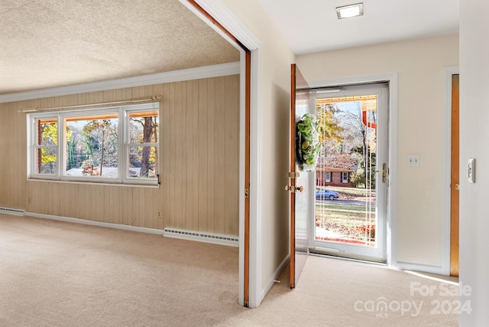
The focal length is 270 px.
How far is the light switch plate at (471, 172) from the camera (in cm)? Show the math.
Edges: (471, 158), (471, 183)
Physical size ≈ 10.5 cm
Size in pixels = 183 - 158 = 25 px
Depth = focal length * physical size / size in pixels = 270 * 10.5 / 25 = 113.4 cm
